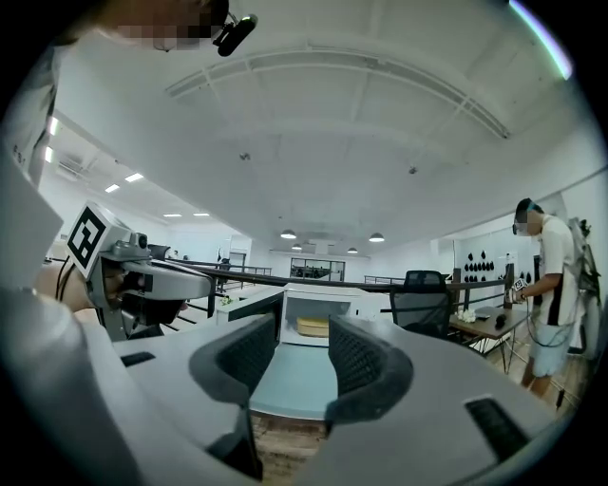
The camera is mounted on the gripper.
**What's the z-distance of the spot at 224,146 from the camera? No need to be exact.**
2.3 meters, roughly.

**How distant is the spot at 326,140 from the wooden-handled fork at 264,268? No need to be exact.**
I can't spot any wooden-handled fork.

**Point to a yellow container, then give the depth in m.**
313,327, 0.6 meters

